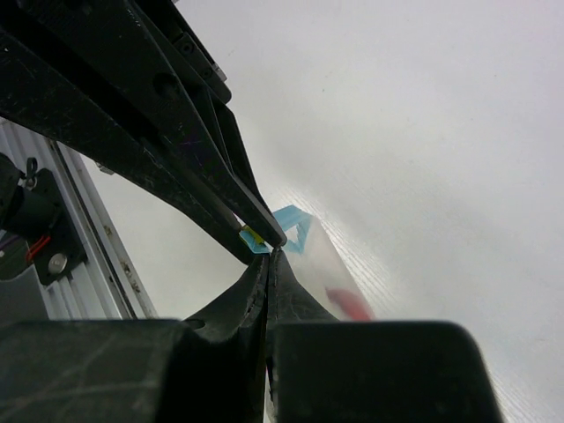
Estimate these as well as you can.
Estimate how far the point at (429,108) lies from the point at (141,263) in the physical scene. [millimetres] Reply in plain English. The estimated distance from the point at (429,108) to the point at (141,263) is 397 millimetres.
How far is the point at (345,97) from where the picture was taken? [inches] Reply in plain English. Seen from the camera, the point at (345,97) lies at a depth of 17.5 inches.
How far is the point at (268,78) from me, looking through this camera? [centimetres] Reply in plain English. Relative to the camera, the point at (268,78) sits at a depth of 49.6 centimetres.
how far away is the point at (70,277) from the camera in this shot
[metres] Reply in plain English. The point at (70,277) lies at roughly 0.463 metres from the camera.
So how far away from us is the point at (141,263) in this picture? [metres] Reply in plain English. From where the picture was taken, the point at (141,263) is about 0.441 metres away.
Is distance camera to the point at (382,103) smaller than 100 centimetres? Yes.
